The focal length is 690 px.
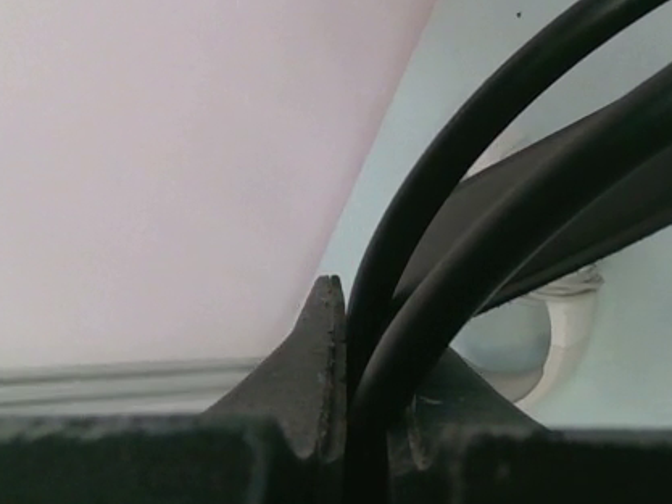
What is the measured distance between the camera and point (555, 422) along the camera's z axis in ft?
1.620

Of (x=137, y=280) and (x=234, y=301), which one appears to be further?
(x=234, y=301)

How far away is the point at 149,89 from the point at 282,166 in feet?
0.505

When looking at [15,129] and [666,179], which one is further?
[15,129]

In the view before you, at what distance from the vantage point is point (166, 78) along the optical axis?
0.572 metres

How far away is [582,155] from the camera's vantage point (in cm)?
7.5

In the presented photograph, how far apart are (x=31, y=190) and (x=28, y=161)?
0.092 feet

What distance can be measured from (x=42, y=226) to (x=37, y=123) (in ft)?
0.327

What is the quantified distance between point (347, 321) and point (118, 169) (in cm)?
53.7

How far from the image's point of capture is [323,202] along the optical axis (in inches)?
28.57

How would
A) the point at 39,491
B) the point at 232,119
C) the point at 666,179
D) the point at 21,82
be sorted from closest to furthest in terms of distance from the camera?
the point at 39,491 → the point at 666,179 → the point at 21,82 → the point at 232,119

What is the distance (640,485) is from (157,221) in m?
0.651

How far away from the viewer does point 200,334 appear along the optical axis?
2.530 feet

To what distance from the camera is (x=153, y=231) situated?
2.171 ft

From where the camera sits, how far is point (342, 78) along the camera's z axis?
0.641 m

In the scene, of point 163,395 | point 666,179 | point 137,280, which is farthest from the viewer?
point 163,395

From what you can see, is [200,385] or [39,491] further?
[200,385]

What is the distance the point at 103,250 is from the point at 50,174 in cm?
9.5

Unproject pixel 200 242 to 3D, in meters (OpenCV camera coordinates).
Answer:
(-0.131, -0.011, 0.692)

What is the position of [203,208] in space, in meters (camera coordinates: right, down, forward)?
(-0.124, -0.042, 0.669)

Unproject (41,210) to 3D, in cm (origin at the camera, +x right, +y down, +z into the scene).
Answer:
(-24.8, -3.6, 60.0)

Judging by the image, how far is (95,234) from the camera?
2.094 feet

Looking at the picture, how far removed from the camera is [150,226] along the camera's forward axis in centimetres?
65.7
